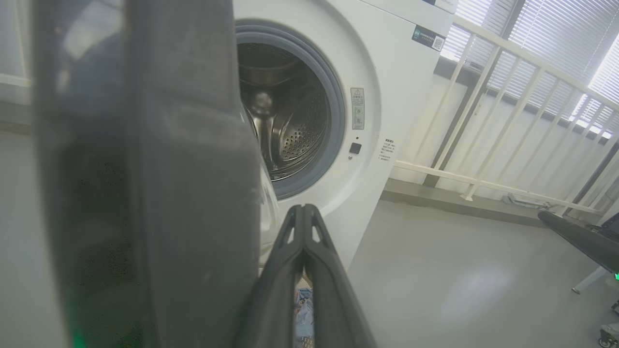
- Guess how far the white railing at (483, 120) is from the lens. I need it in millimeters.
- About 1503 mm.
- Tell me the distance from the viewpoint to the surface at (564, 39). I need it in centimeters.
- Looks like 140.8 cm.
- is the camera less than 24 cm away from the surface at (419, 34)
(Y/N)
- N
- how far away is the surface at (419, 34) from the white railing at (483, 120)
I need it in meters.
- ~1.427 m
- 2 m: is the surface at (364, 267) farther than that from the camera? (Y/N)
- N
